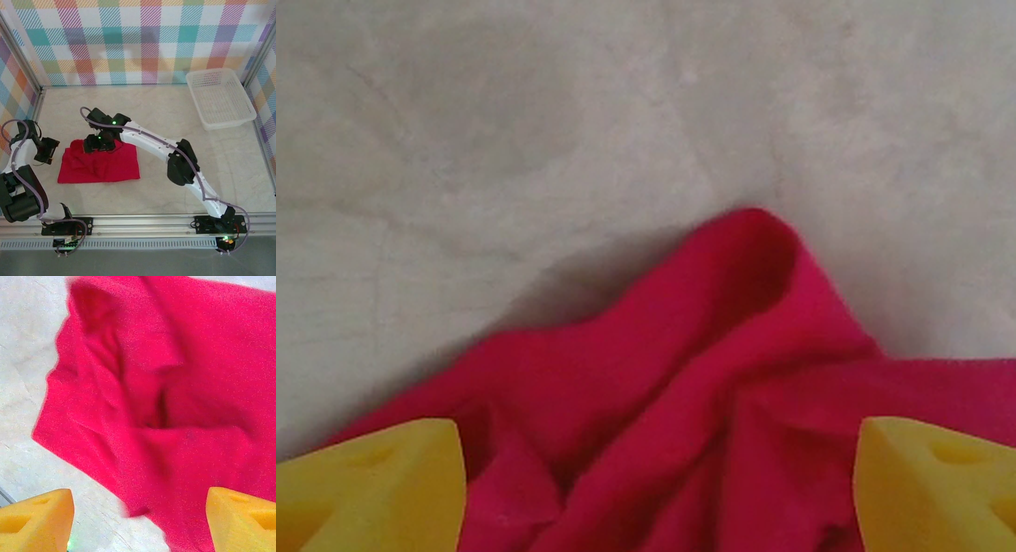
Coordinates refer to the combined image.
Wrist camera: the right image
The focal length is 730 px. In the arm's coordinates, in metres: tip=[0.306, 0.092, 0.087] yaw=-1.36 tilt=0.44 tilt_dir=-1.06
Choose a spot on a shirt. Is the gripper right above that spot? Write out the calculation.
Shirt: at (720, 383)
Spot straight below the gripper: (523, 259)
Gap right in the picture ≈ 0.038 m
Gap up in the picture ≈ -0.032 m
Picture right, in the arm's axes = (cos(yaw), sin(yaw)) = (cos(-1.36), sin(-1.36)) = (0.209, -0.978)
Picture up, in the arm's axes = (-sin(yaw), cos(yaw)) = (0.978, 0.209)
Move = gap right · picture right + gap up · picture up = 0.038 · (0.209, -0.978) + (-0.032) · (0.978, 0.209) = (-0.023, -0.044) m
Target = tip + move = (0.306, 0.092) + (-0.023, -0.044) = (0.283, 0.048) m
Distance to move = √((-0.023)² + (-0.044)²) = 0.050 m
Lined up (within 0.02 m)? 0.050 ≥ 0.02, so no
